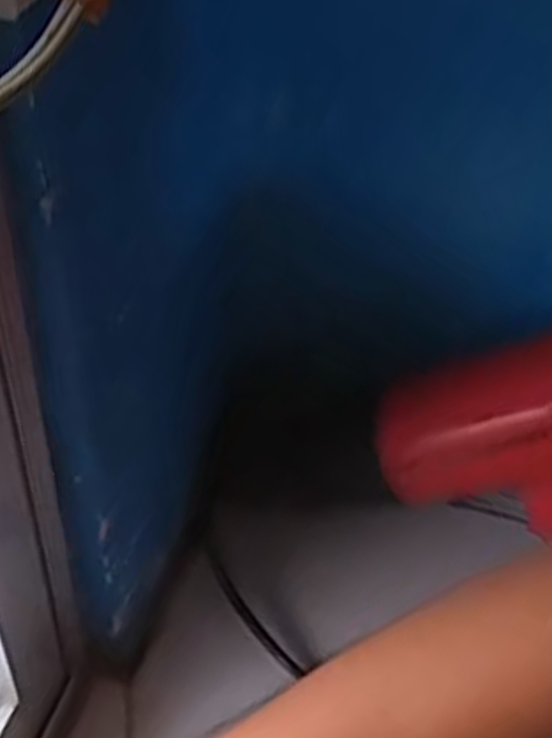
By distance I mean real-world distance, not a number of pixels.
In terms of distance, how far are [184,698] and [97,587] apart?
12.4 cm

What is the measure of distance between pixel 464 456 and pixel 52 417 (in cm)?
22.9

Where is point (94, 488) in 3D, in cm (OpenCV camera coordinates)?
(-8.4, 5.5, 50.5)

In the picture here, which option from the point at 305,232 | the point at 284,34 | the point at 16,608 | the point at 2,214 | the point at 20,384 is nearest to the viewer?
the point at 2,214

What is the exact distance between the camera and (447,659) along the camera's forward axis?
0.391 metres

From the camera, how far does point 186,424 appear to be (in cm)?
65.0

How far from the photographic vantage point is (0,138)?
13.97 inches

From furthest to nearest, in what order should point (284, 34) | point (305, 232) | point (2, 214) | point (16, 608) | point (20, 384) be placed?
point (305, 232)
point (284, 34)
point (16, 608)
point (20, 384)
point (2, 214)

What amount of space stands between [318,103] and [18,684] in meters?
0.341

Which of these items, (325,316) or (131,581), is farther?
(325,316)

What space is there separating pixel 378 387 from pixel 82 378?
0.262 meters

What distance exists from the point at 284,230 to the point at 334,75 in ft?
0.314

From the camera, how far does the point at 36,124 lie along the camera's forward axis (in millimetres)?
355

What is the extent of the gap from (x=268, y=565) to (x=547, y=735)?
292 mm

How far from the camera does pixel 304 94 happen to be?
0.607m

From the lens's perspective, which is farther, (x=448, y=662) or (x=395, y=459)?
(x=395, y=459)

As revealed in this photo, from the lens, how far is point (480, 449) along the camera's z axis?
1.902ft

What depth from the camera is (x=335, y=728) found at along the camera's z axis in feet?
1.340

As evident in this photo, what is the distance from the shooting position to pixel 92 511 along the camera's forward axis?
0.516 metres

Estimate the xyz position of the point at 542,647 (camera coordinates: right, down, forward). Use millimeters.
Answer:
(89, 94, 379)

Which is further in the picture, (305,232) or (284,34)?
(305,232)

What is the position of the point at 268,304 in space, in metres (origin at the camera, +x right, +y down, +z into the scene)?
(-0.005, -0.038, 0.669)

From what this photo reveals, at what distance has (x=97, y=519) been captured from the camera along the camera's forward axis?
51.9cm
